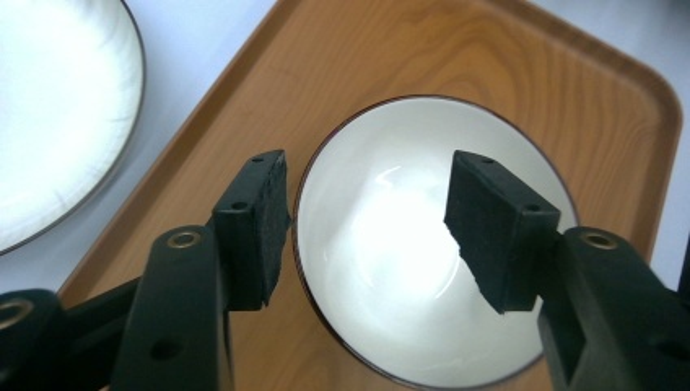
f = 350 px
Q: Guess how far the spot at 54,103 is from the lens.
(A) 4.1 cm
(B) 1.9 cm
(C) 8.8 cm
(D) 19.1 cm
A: (D)
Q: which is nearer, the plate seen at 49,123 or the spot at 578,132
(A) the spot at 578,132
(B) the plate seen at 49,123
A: (B)
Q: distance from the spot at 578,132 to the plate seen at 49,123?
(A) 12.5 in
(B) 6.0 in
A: (A)
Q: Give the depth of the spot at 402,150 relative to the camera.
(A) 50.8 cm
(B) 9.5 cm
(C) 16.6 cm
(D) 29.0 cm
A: (C)
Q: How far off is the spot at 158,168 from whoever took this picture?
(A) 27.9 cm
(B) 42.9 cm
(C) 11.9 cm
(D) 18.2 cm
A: (D)
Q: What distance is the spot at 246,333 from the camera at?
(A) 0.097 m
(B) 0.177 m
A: (B)
